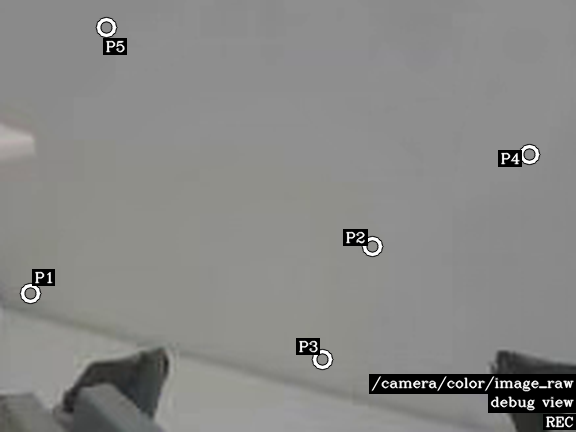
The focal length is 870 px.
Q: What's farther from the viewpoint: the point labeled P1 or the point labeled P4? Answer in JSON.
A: {"value": "point labeled P1"}
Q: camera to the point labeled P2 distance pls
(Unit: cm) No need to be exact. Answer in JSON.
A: {"value_cm": 56}
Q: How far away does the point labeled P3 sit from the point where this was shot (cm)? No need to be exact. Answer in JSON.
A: {"value_cm": 59}
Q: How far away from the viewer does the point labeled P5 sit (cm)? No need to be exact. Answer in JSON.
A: {"value_cm": 59}
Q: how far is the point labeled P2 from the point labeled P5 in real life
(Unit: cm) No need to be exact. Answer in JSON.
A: {"value_cm": 23}
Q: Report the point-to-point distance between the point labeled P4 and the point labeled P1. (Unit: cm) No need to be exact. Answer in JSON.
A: {"value_cm": 37}
